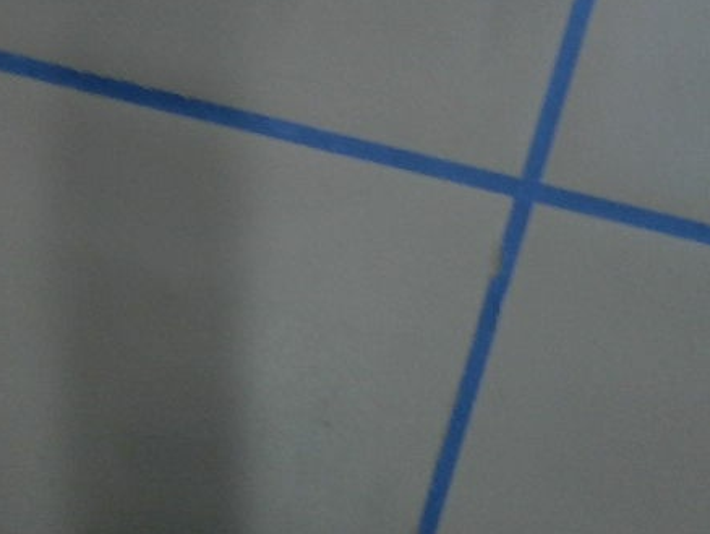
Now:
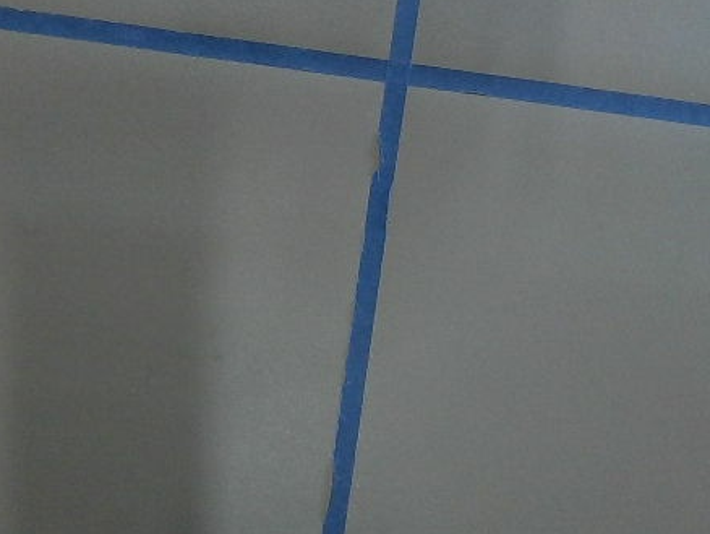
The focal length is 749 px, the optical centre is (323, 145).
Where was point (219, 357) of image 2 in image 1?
[243, 349]
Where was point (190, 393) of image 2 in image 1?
[211, 381]
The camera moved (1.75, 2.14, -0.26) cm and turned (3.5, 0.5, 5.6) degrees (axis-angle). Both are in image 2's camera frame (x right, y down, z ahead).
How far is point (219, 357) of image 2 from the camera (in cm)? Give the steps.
Match in image 1: (243, 349)
Lens distortion: small
With the camera's turn undone = (243, 349) rotated by (-3.5, -0.5, -5.6) degrees = (258, 407)
Shift in y = 407 − 357 = 50 px
Pixels from centre = 407 − 145 = 262 px
Depth = (focal length × move down − pixels from centre × move ahead) / shift = (749 × 2.14 − 262 × (-0.26)) / 50 = (1602.86 − (-68.12)) / 50 = 1670.98 / 50 = 33.4 cm
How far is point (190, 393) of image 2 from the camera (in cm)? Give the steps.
Match in image 1: (211, 381)
Lens distortion: small
With the camera's turn undone = (211, 381) rotated by (-3.5, -0.5, -5.6) degrees = (228, 443)
Shift in y = 443 − 393 = 50 px
Pixels from centre = 443 − 145 = 298 px
Depth = (focal length × move down − pixels from centre × move ahead) / shift = (749 × 2.14 − 298 × (-0.26)) / 50 = (1602.86 − (-77.48)) / 50 = 1680.34 / 50 = 33.6 cm
